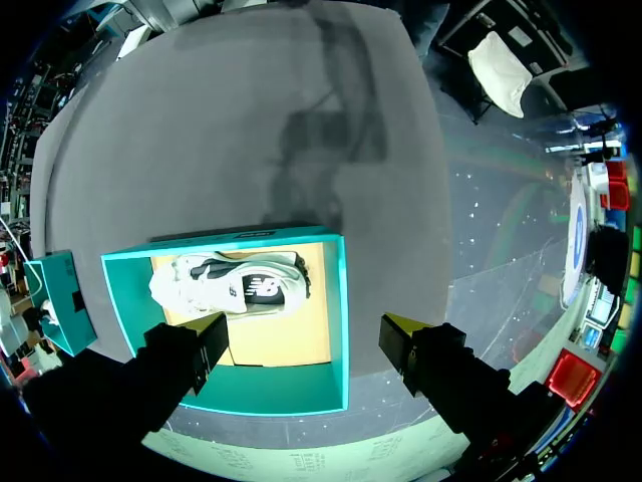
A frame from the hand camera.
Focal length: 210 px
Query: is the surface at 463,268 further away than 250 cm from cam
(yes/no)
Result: No
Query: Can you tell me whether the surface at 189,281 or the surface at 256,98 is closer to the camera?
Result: The surface at 189,281
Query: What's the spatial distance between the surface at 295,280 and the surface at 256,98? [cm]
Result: 33.6 cm
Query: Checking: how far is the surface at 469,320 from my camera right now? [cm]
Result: 129.5 cm
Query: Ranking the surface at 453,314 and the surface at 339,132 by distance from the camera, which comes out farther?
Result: The surface at 453,314
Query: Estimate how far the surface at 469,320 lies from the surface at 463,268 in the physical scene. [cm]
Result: 51.2 cm
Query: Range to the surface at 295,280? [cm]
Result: 28.3 cm
